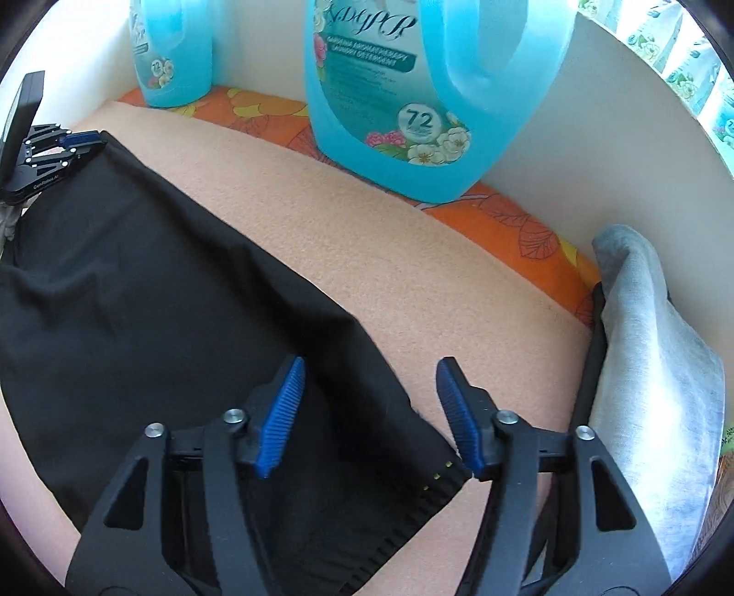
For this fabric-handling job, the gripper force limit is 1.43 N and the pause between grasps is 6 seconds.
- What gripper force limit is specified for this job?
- The specified gripper force limit is 1.43 N.
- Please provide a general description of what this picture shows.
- A robot gripper with blue-padded fingers is positioned over a piece of black fabric, with another gripper at the left, blue detergent jugs at the back and a light blue cloth item at the right.
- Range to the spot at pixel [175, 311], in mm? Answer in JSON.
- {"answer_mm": 127}
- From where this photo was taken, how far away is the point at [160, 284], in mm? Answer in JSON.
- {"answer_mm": 132}
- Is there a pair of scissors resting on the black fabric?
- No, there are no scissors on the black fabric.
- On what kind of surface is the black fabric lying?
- It is lying on a flat, light tan surface.
